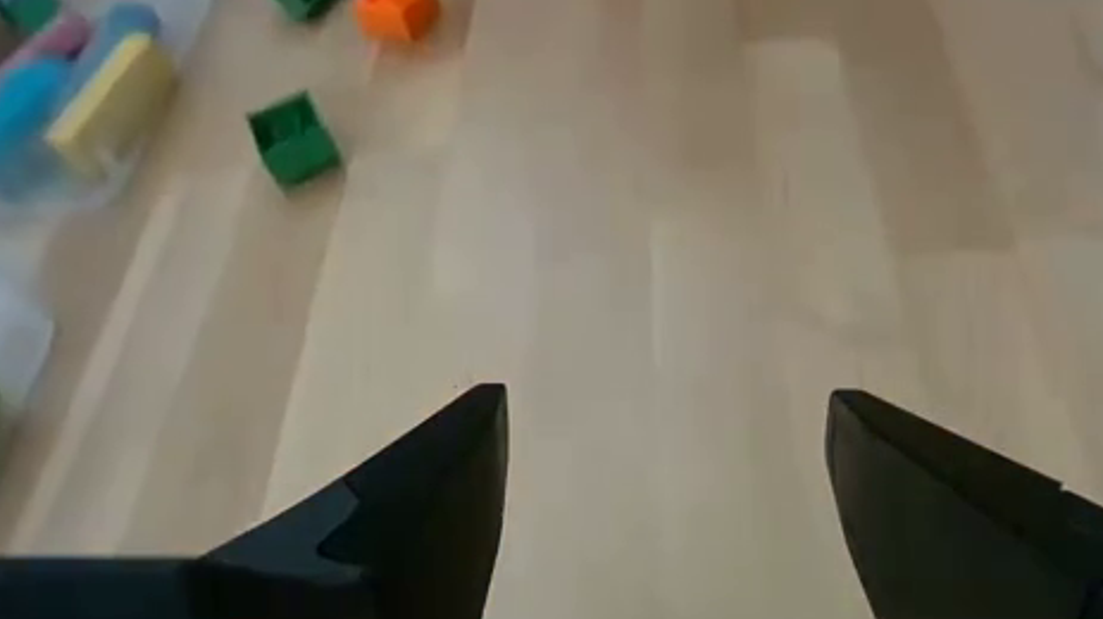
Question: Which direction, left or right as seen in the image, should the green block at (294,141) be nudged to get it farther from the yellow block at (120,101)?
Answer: right

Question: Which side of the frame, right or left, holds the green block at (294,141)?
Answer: left

